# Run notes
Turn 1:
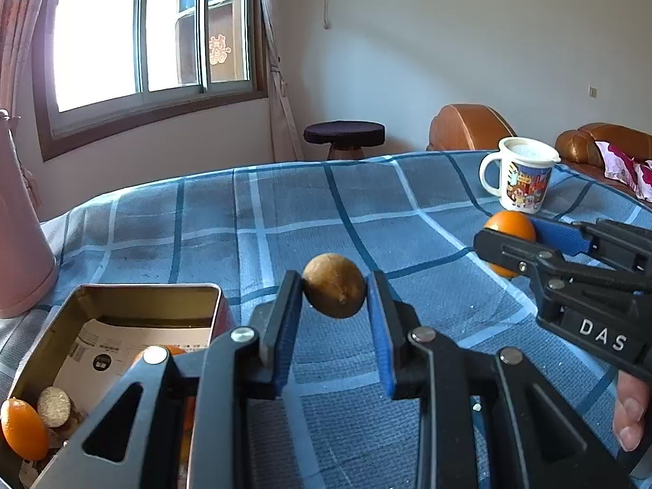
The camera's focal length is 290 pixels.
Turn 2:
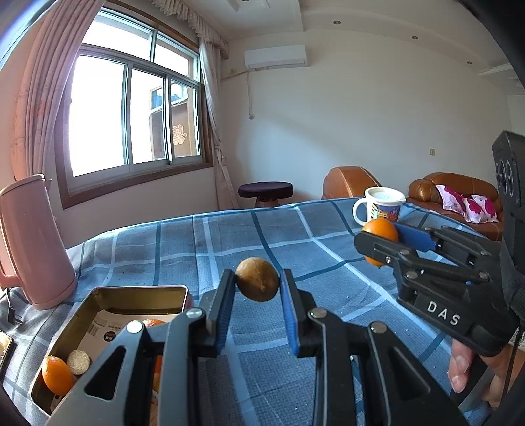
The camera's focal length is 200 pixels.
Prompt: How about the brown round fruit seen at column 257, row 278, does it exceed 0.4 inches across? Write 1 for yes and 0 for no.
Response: 1

